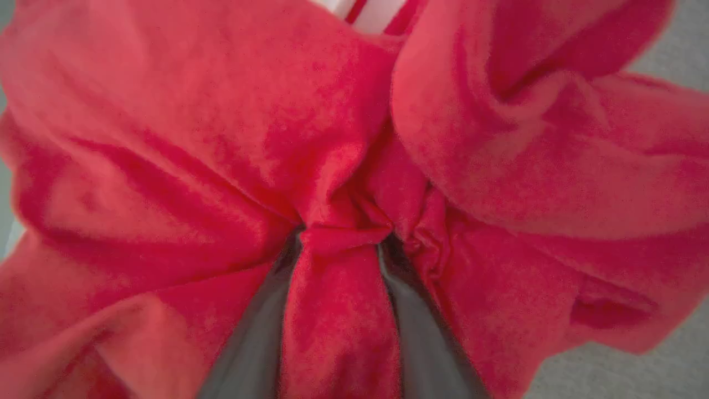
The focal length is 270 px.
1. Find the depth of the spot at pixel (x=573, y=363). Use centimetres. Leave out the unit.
10.2
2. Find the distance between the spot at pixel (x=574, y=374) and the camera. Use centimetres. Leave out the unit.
10.1
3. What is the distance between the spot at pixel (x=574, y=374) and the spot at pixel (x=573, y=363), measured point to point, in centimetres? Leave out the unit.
0.4
